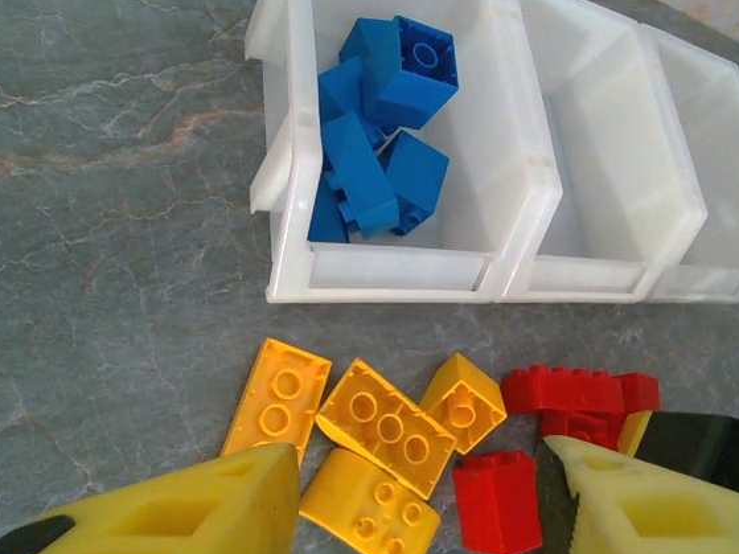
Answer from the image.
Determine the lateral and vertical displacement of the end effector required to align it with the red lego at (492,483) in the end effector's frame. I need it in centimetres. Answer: right: 3.6 centimetres, down: 12.0 centimetres
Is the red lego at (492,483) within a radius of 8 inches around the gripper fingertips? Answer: yes
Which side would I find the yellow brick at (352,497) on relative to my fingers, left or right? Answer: left
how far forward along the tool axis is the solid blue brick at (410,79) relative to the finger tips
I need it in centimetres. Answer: 18.3 centimetres
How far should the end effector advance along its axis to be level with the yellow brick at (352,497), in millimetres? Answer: 87 millimetres
